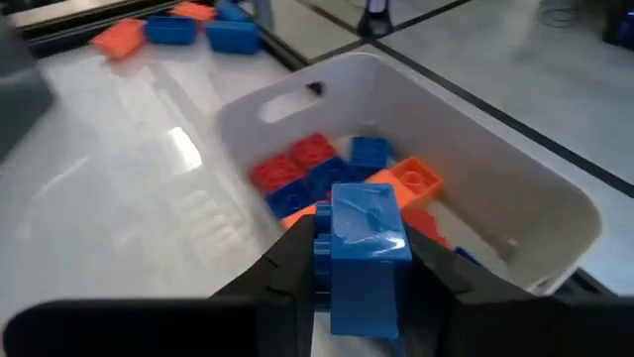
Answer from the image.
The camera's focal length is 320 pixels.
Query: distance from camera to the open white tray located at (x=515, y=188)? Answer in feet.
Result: 0.6
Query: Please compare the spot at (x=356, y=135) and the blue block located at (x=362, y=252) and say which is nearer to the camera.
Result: blue block located at (x=362, y=252)
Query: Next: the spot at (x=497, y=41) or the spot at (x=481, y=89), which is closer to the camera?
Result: spot at (x=481, y=89)
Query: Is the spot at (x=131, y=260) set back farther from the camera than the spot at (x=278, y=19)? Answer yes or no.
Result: No
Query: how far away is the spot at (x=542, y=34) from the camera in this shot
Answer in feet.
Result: 6.8
